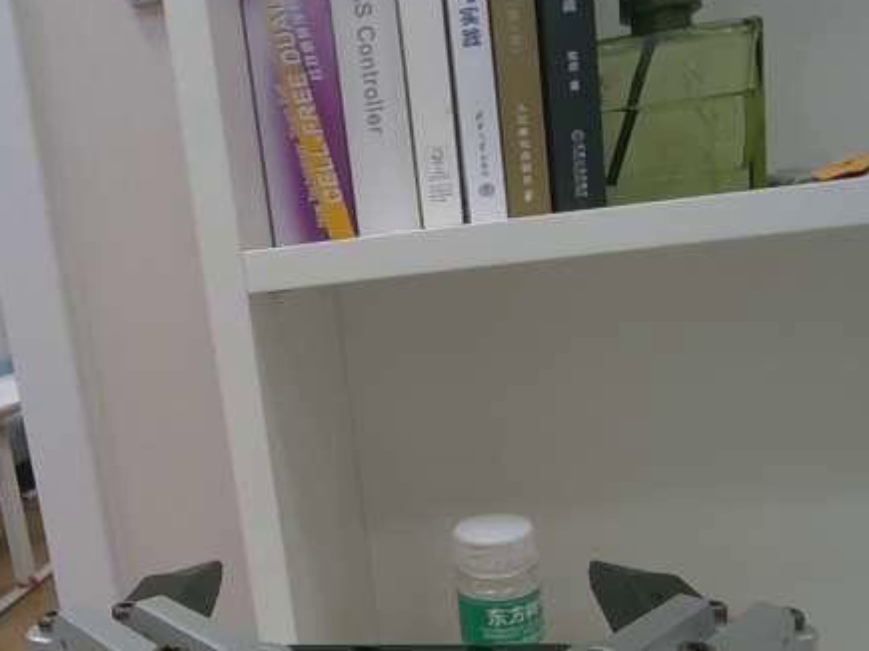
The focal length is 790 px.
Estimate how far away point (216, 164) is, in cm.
32.8
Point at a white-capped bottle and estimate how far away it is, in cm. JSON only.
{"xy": [498, 582], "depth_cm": 36.5}
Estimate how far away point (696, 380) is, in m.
0.555
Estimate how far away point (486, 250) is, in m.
0.321
